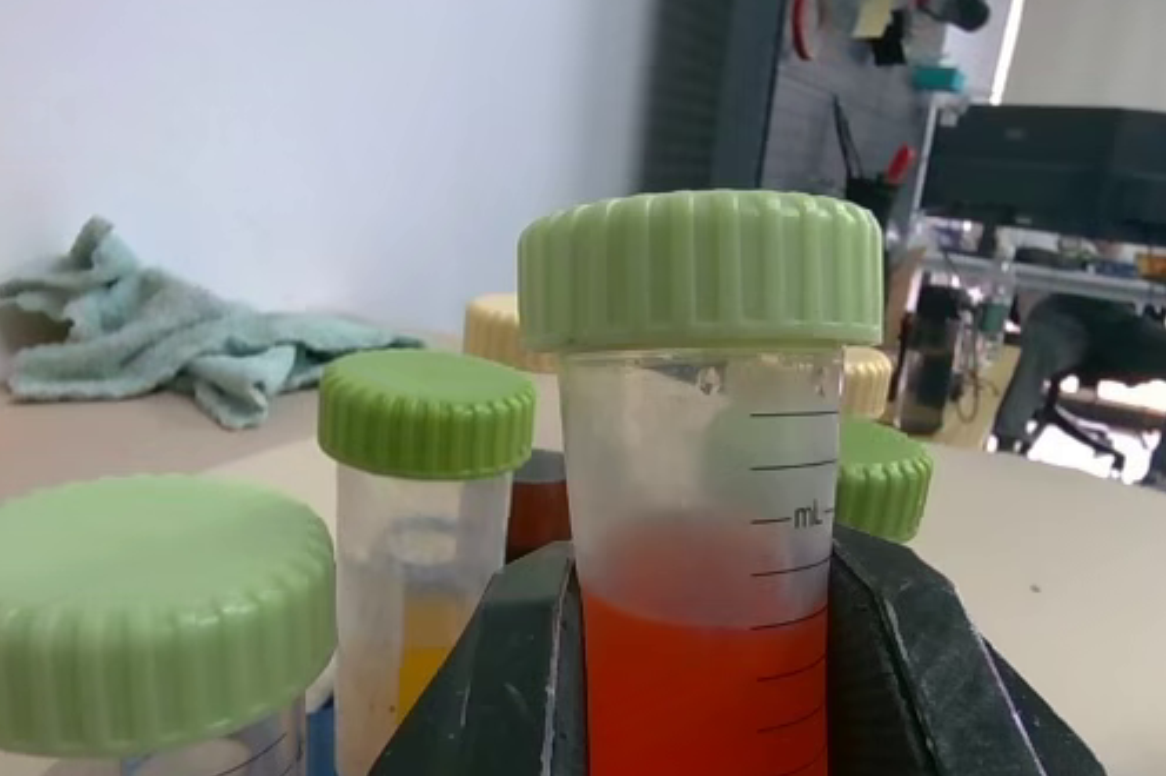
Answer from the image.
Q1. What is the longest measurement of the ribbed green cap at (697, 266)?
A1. 3.2 centimeters

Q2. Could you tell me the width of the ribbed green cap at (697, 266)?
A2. 1.2 centimeters

